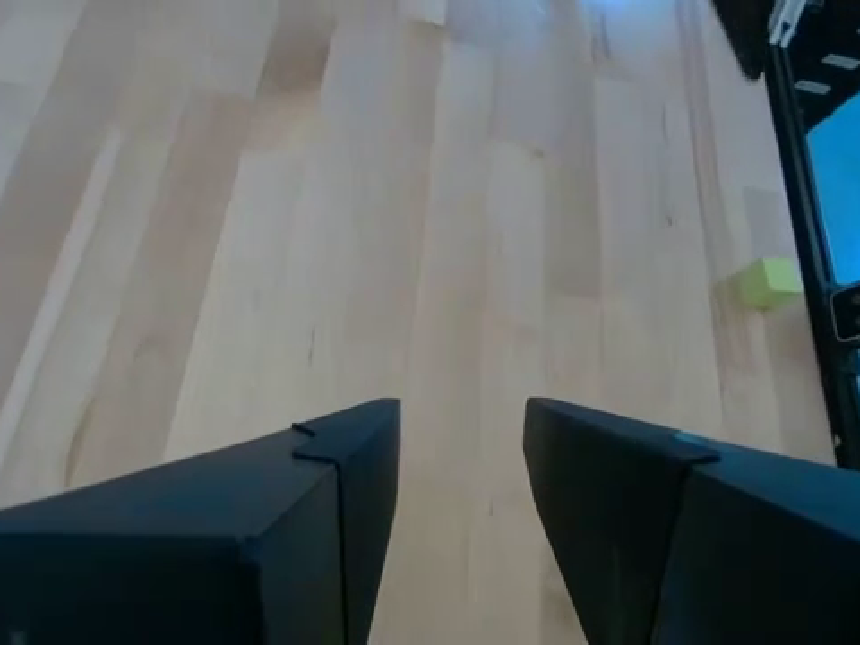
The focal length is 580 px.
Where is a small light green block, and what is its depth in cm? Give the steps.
Pixel: (771, 276)
Edge pixels: (770, 258), (770, 309)
Apparent size = 309 - 258 = 51 px
True size ≈ 3.9 cm
Depth = focal length * true size / apparent size = 580 * 3.9 / 51 = 44.4 cm
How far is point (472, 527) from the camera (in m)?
0.36
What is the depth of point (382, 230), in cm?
42.4
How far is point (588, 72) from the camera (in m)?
0.53
